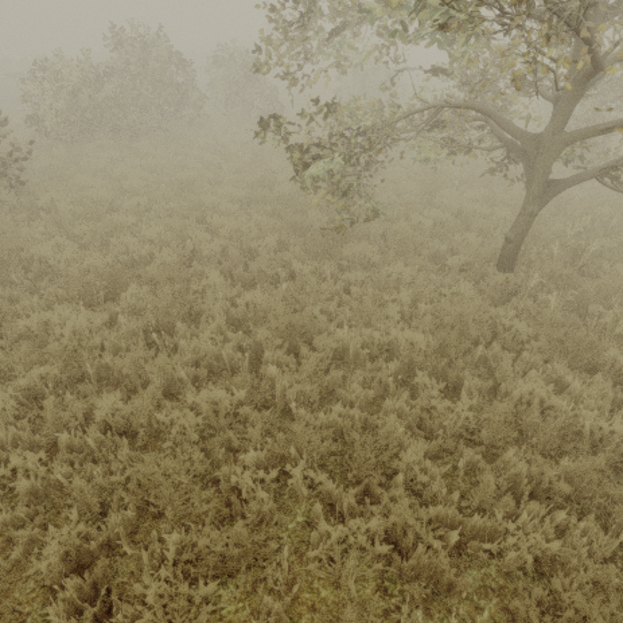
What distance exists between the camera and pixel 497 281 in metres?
7.12

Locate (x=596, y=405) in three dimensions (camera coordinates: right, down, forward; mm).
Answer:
(3193, 1045, 4833)

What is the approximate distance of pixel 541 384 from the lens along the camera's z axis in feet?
15.7

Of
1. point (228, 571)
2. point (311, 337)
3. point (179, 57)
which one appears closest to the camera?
point (228, 571)

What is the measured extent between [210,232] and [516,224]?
5921 millimetres

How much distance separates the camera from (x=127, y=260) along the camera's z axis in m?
7.62

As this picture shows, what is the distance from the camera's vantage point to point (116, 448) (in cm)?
453

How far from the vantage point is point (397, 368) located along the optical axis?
5.45 metres

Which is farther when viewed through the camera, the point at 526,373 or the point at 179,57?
the point at 179,57

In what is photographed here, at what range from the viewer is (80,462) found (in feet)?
14.3

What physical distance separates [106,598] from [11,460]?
59.4 inches

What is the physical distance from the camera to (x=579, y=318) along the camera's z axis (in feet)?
20.7

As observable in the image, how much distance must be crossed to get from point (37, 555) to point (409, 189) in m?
10.1

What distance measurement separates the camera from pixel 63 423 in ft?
14.8

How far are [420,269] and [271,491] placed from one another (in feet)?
16.4

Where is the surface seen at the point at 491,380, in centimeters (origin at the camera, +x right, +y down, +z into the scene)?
(210, 79, 504)

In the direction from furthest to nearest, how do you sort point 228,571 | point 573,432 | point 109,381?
point 109,381
point 573,432
point 228,571

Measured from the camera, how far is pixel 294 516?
403 centimetres

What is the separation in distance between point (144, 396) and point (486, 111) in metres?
6.03

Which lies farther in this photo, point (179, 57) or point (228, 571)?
point (179, 57)

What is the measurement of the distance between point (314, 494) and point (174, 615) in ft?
4.71

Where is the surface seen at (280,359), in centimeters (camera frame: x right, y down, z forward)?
(-36, 56, 506)

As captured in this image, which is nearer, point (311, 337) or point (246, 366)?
point (246, 366)
